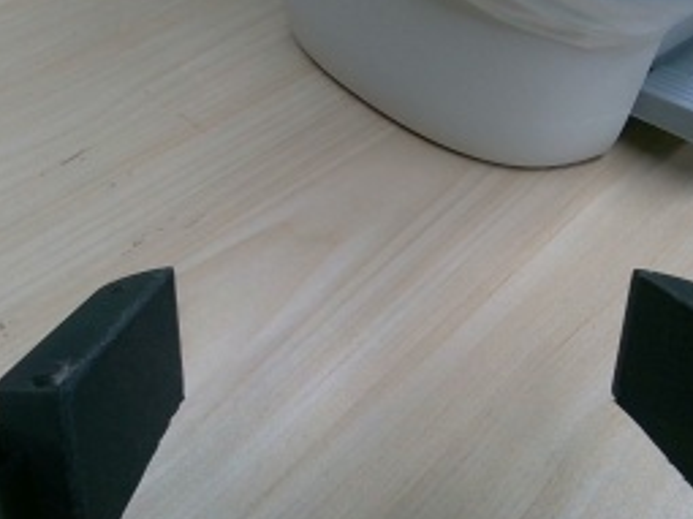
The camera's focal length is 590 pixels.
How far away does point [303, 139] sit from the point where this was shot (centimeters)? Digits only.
23.0

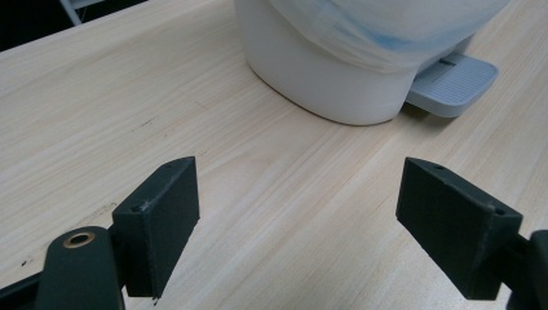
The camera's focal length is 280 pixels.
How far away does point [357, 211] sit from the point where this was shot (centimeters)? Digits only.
17.1

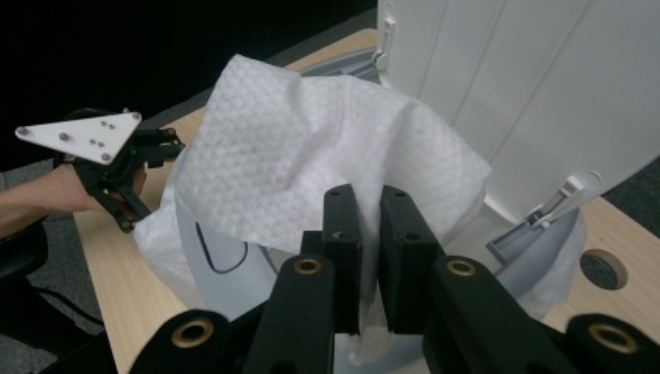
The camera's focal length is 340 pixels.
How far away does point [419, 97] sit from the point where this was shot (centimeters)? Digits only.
21.9

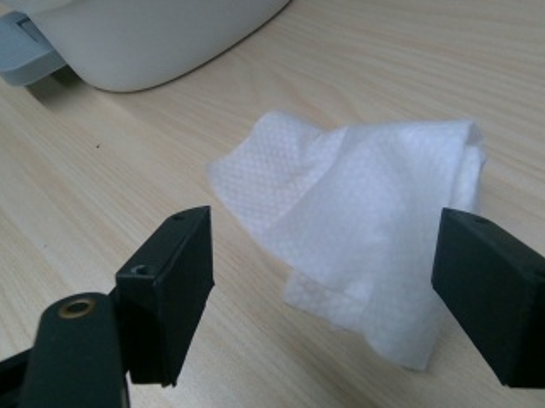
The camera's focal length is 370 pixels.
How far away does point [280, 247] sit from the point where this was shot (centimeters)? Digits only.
15.2

